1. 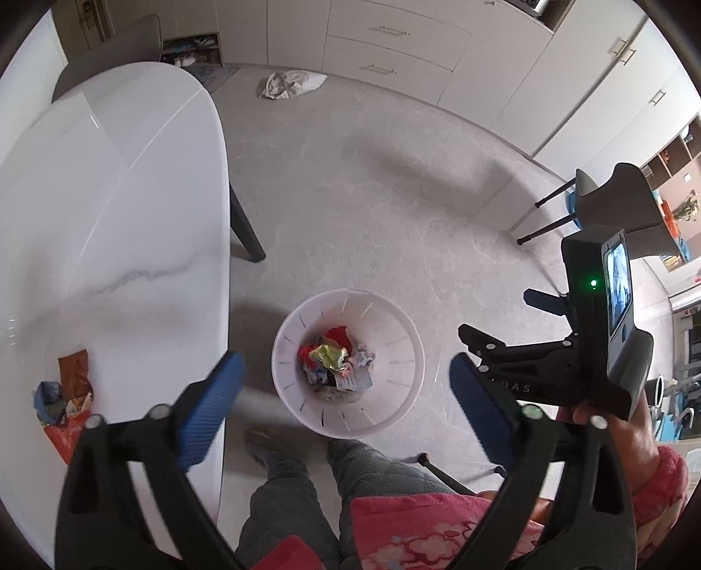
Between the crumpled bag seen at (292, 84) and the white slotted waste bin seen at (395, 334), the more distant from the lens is the crumpled bag.
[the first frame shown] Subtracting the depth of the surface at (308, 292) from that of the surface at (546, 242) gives 29cm.
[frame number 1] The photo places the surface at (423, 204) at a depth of 119cm.
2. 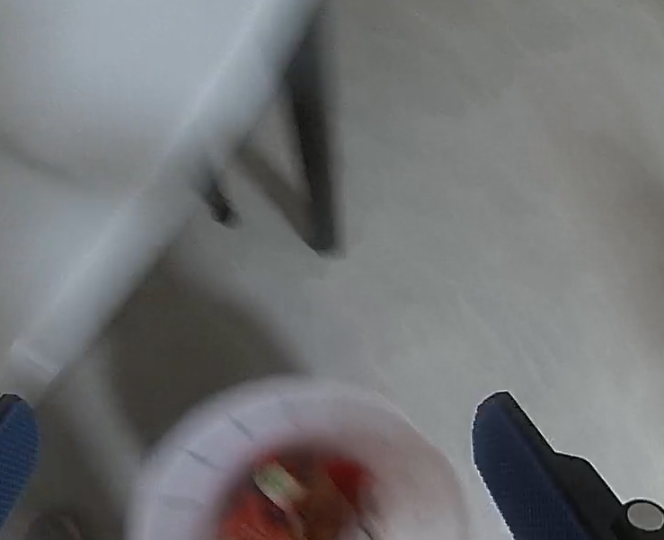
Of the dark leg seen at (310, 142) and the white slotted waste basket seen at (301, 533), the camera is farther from the dark leg.
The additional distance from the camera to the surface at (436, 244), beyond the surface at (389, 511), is 49cm.
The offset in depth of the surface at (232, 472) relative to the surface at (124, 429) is -36cm.
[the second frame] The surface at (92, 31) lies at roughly 24cm from the camera.
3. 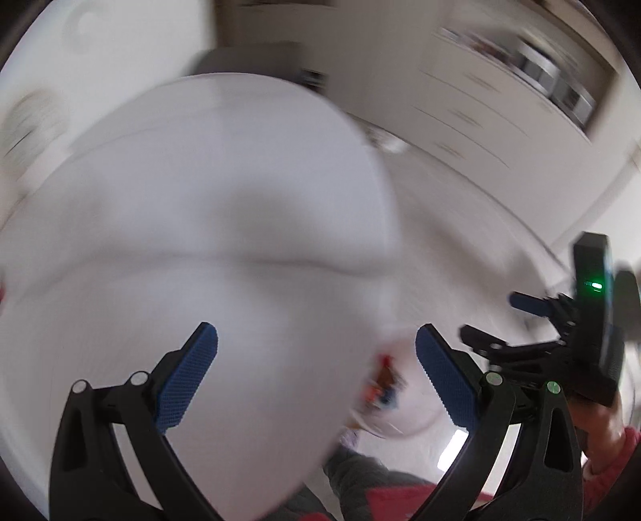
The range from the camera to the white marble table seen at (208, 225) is 31cm.
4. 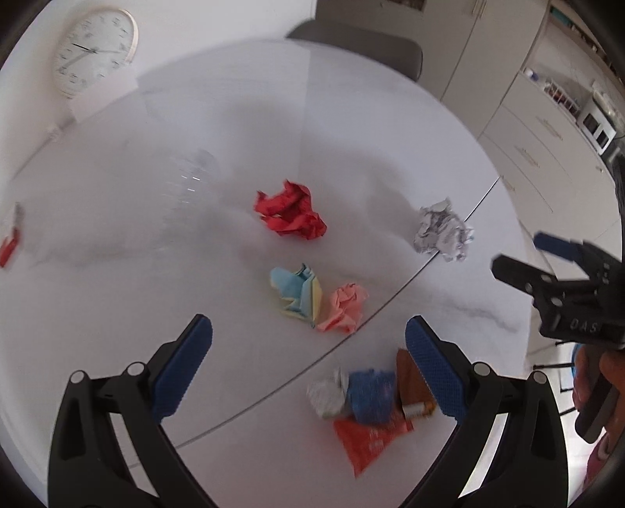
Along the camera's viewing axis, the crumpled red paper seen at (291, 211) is 20cm out.
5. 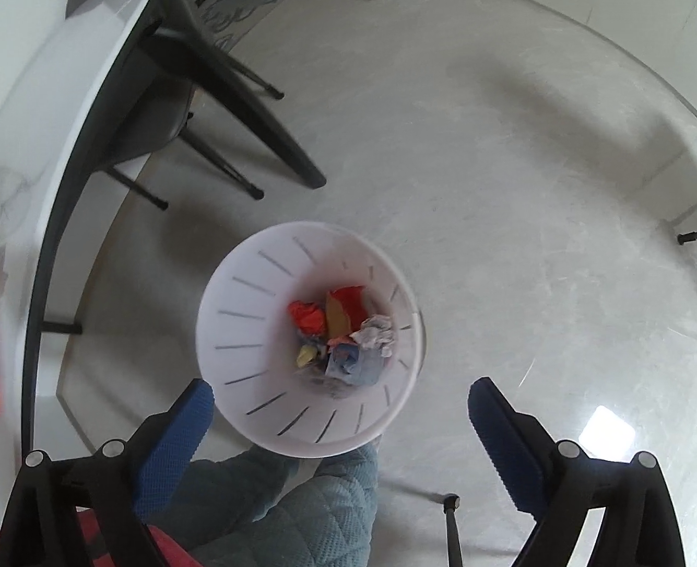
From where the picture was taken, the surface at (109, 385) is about 102cm away.
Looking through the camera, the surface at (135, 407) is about 97cm away.
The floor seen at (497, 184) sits 83cm from the camera.
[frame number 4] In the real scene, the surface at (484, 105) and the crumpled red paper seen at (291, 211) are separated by 181cm, point to point.
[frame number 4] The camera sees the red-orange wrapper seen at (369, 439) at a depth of 14cm.
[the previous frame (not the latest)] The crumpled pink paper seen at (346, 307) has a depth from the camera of 19cm.
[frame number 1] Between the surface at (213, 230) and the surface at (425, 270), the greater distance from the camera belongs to the surface at (425, 270).
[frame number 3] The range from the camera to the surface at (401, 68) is 125cm.
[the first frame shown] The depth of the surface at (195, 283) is 21cm.
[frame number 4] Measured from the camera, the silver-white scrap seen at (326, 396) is 15cm away.
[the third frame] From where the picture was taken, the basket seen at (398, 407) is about 57cm away.
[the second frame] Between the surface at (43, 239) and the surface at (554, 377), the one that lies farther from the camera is the surface at (554, 377).
